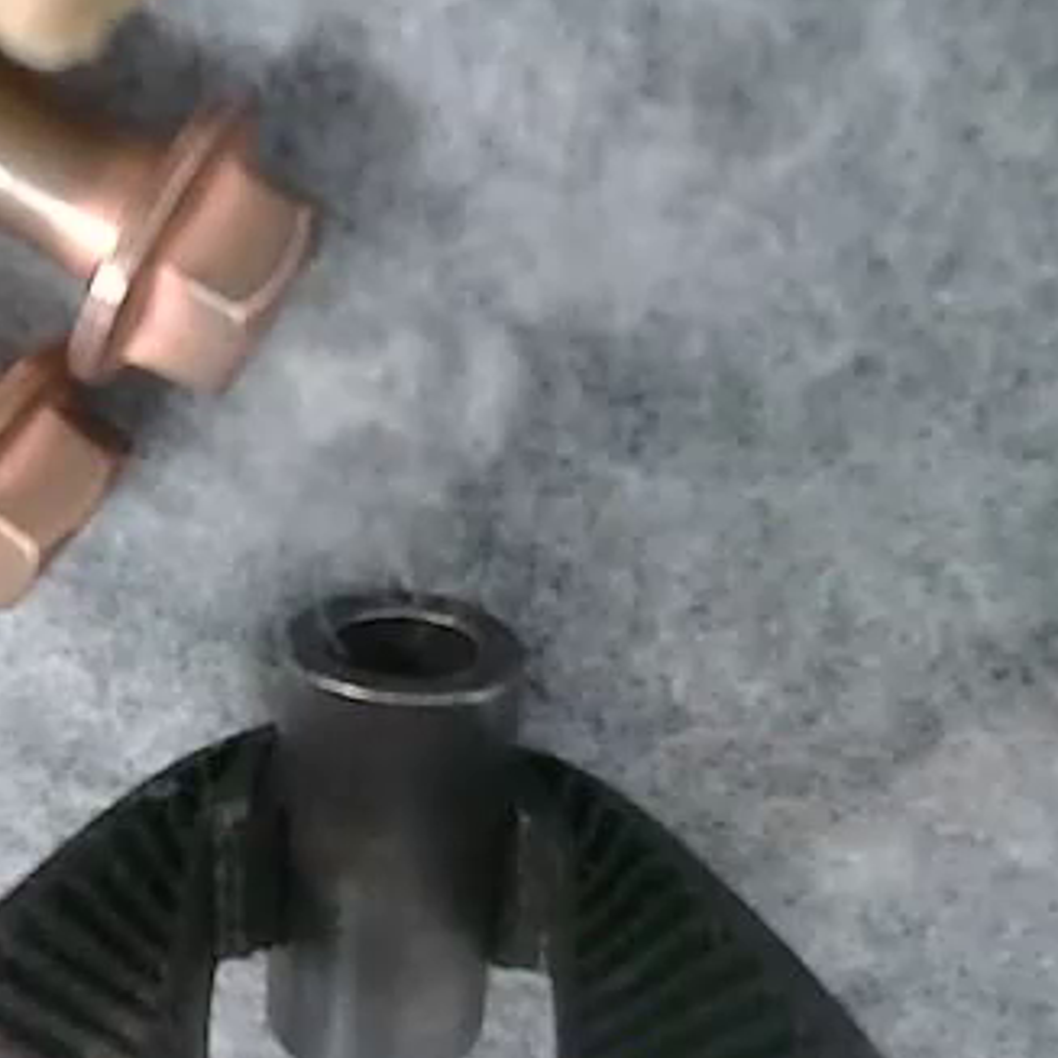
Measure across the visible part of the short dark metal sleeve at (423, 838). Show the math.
Real size ≈ 1.7 cm
Opposite edges: (281, 828), (507, 845)
Apparent size = √((507 - 281)² + (845 - 828)²) = 227 px
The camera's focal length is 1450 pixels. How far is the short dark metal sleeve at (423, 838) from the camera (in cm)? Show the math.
Distance from the camera = focal length · real size / apparent size = 1450 · 1.7 / 227 = 10.9 cm
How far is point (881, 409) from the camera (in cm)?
10.9
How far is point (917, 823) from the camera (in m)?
0.123
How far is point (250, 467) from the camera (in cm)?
11.2
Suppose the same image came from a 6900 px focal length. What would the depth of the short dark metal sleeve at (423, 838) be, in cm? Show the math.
Distance from the camera = focal length · real size / apparent size = 6900 · 1.7 / 227 = 51.7 cm
